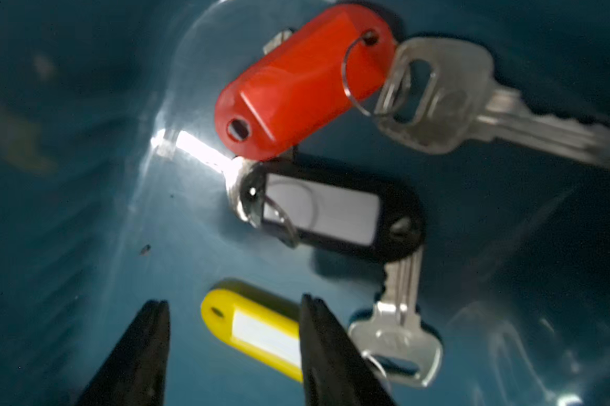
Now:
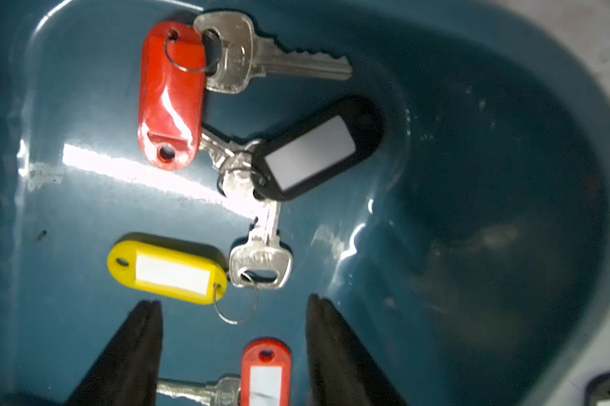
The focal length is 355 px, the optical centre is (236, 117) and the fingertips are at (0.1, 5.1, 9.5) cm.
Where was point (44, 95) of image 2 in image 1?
[183, 100]
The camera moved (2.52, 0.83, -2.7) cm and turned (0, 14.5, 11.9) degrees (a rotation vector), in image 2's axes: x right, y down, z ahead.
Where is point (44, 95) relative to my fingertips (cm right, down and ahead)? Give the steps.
Match in image 1: (183, 100)
Lens distortion: small
Corrected for the turn = (183, 100) rotated by (0, -14.5, -11.9) degrees = (83, 121)
Parallax in x = 83 - 44 = 39 px
Pixels from centre = 83 - 236 = -153 px
Depth = (focal length * move right - pixels from centre * move ahead) / parallax = (355 * 2.52 - (-153) * (-2.7)) / 39 = (894.6 - 413.1) / 39 = 481.5 / 39 = 12.3 cm
Right of the camera = (x - centre x) * depth / focal length = (44 - 236) * 12.3 / 355 = -6.7 cm
Down from the camera = (y - centre y) * depth / focal length = (95 - 117) * 12.3 / 355 = -0.8 cm
From the fingertips = (right, down, depth) - fingertips = (-6.7, -0.8, 12.3) - (0.1, 5.1, 9.5) = (-6.8, -5.9, 2.8) cm
Would closing now pinch that exact spot? no
